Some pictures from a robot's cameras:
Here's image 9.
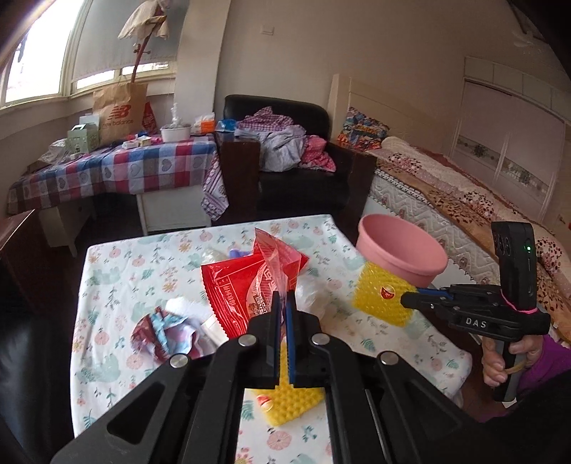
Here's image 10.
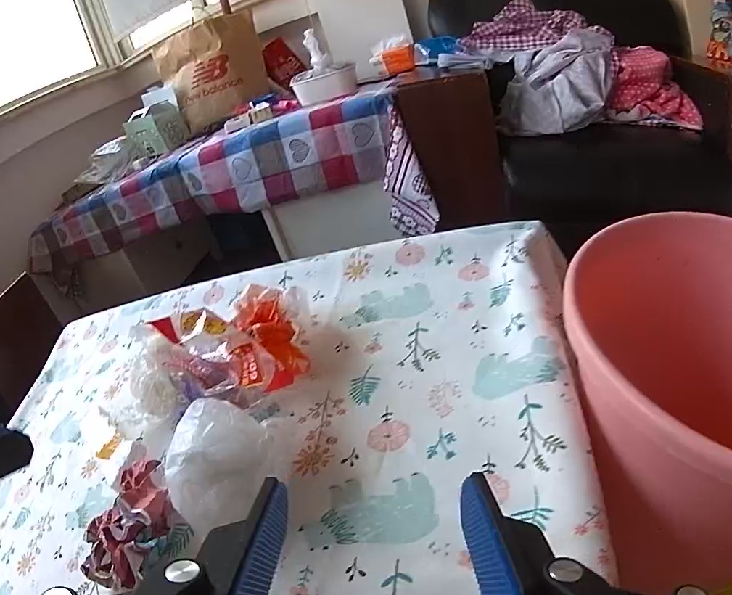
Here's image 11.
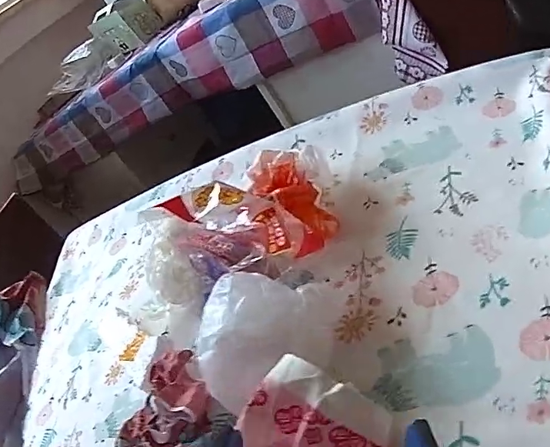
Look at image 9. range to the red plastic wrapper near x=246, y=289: 6.1 inches
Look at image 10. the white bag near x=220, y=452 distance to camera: 7.3 inches
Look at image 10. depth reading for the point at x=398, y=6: 48.5 inches
